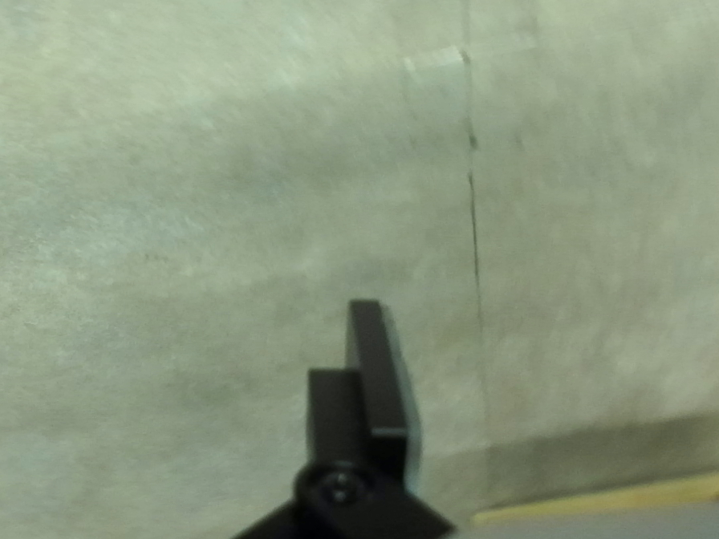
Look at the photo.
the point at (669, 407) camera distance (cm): 48
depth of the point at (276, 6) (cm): 31
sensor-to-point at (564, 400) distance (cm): 46
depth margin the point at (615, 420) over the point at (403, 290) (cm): 8
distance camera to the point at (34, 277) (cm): 38
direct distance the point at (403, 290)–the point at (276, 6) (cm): 15
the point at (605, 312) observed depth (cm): 43
